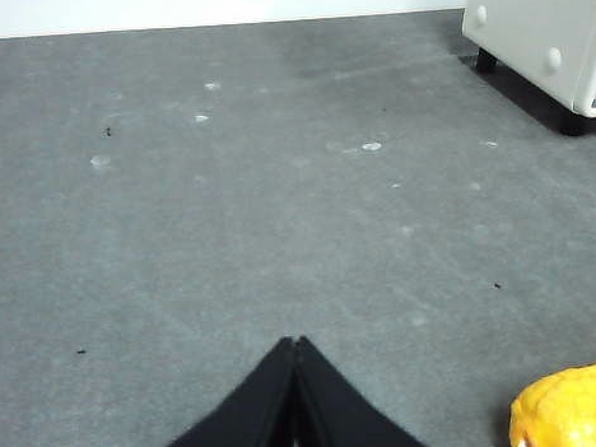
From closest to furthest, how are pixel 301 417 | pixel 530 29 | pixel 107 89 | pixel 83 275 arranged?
pixel 301 417, pixel 83 275, pixel 530 29, pixel 107 89

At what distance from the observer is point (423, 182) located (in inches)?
16.09

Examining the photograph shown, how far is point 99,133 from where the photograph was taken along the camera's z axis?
0.471m

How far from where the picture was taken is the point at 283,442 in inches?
4.08

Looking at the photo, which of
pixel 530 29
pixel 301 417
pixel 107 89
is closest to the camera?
pixel 301 417

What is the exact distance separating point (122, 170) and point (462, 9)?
537 millimetres

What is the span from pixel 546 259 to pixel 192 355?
21.0 cm

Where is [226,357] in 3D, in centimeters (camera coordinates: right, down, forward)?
(-3.5, 6.4, 27.5)

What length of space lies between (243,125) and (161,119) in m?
0.072

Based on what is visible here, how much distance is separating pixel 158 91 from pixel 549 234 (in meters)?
0.363

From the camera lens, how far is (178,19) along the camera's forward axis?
0.702 meters

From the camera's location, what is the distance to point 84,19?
2.217ft

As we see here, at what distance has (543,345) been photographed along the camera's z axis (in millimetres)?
283

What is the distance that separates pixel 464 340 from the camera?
0.285 meters

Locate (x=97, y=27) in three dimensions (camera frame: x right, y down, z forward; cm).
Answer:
(-23.4, -22.9, 68.4)

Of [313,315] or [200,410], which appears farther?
[313,315]

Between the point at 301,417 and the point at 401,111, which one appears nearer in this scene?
the point at 301,417

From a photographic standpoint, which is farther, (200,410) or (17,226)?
(17,226)

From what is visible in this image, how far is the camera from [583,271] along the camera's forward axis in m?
0.328

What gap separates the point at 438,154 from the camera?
442 mm

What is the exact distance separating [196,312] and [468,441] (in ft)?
0.476

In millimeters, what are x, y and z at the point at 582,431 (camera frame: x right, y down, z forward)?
(96, 70, 195)

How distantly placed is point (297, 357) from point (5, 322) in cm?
23.3
